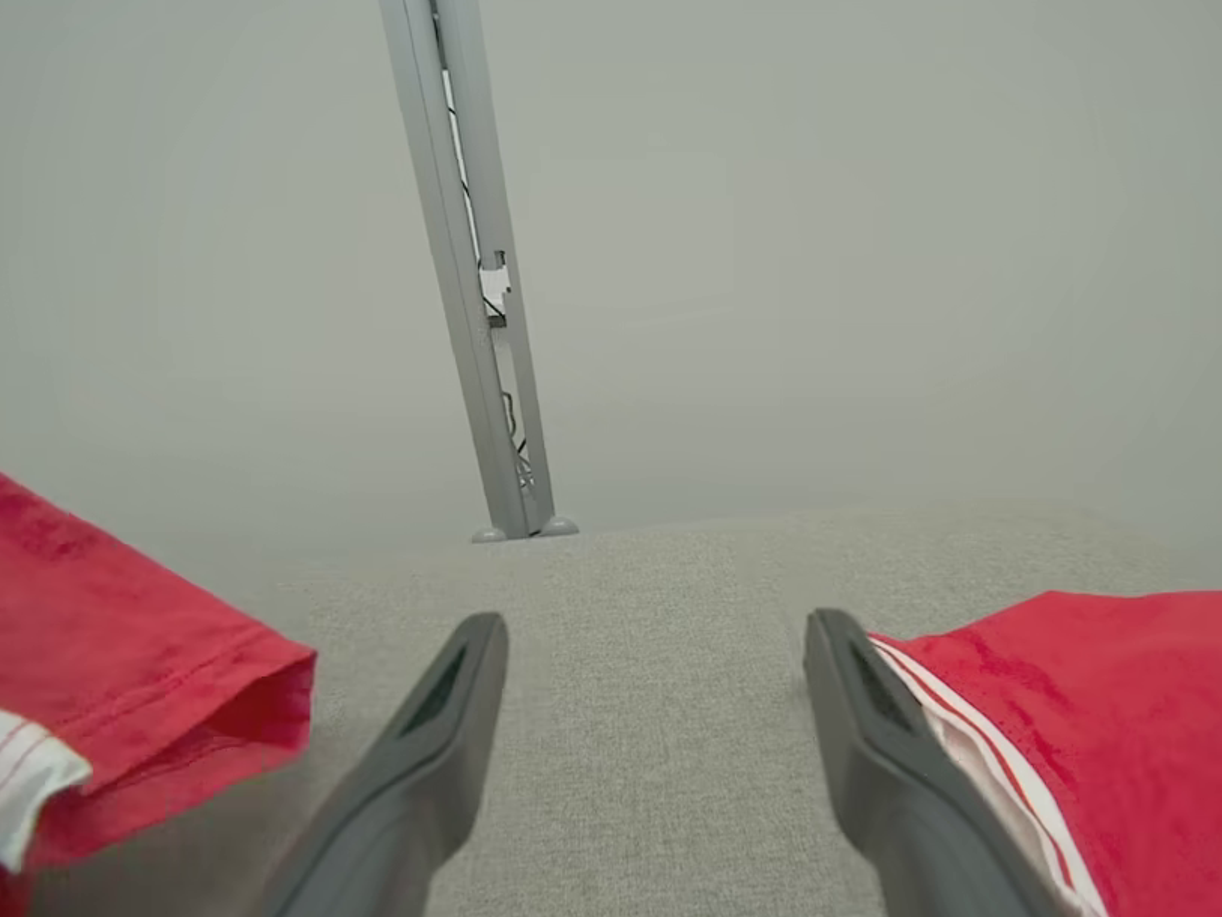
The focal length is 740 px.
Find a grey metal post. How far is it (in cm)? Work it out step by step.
Pixel: (466, 269)
Opposite edges: (433, 258), (515, 243)
Apparent span = √((515 − 433)² + (258 − 243)²) = 83 px
Physical span ≈ 7.6 cm
Distance from the camera = focal length × physical span ÷ apparent span = 740 × 7.6 ÷ 83 = 67.8 cm
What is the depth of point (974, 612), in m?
0.360
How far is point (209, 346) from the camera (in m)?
0.683
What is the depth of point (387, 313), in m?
0.683
